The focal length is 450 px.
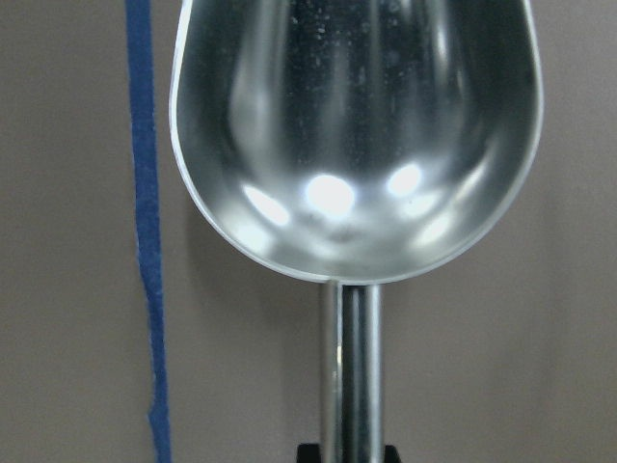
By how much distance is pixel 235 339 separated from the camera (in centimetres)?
19.5

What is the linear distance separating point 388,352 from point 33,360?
0.504ft

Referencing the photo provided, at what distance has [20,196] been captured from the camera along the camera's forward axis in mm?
180

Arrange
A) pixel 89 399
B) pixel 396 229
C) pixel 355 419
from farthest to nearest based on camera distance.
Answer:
pixel 89 399 > pixel 396 229 > pixel 355 419

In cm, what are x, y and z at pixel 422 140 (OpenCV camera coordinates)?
(3.6, -2.9, 14.2)

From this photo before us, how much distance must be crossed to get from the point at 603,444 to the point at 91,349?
0.808 ft

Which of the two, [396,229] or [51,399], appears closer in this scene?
[396,229]

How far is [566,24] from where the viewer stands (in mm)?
190

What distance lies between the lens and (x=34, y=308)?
0.19 m

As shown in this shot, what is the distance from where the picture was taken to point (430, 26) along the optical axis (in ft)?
0.46

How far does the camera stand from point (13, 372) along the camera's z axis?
0.19 meters

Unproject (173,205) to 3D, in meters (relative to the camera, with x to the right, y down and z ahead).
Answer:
(-0.057, -0.010, 0.185)

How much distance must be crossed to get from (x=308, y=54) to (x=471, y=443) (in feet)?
0.62

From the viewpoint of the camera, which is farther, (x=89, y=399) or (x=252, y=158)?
(x=89, y=399)

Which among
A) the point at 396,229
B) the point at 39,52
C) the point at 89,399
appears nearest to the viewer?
the point at 396,229

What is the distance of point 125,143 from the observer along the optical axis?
0.18 m

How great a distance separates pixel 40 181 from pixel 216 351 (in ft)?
0.33

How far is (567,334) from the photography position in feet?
0.69

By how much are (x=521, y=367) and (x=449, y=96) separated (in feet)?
0.45

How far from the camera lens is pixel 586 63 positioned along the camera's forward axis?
0.19m

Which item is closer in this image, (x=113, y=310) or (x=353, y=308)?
(x=353, y=308)

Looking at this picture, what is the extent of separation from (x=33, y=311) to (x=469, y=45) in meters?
0.20

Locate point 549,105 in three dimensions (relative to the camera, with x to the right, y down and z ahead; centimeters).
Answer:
(10.5, -5.4, 19.4)
